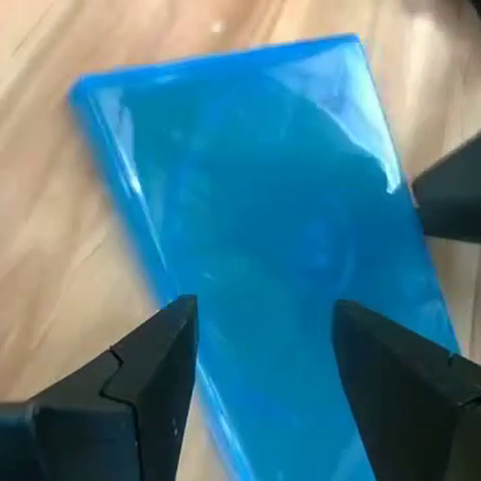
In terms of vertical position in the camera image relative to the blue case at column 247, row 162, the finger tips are further down.
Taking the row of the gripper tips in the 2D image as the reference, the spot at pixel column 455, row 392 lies below it.
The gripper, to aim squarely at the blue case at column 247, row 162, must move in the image up.
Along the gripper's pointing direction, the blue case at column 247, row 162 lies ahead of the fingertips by 4.9cm.
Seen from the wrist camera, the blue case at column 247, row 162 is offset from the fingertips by 0.6cm left.
